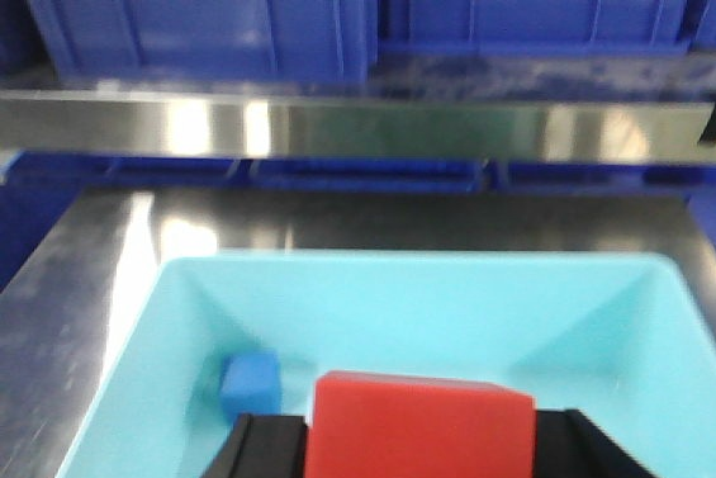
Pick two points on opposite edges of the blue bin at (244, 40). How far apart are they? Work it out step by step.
Actual size ~ 31.6 cm
Edge pixels: (46, 40), (375, 40)
Apparent size = 375 - 46 = 329 px
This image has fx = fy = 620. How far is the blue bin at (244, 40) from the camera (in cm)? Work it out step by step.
Depth = focal length * actual size / apparent size = 620 * 31.6 / 329 = 59.6 cm
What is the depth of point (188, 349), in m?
0.410
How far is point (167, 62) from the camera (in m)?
0.620
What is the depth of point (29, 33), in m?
0.651
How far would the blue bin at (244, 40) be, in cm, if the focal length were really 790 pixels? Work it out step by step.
Depth = focal length * actual size / apparent size = 790 * 31.6 / 329 = 75.9 cm
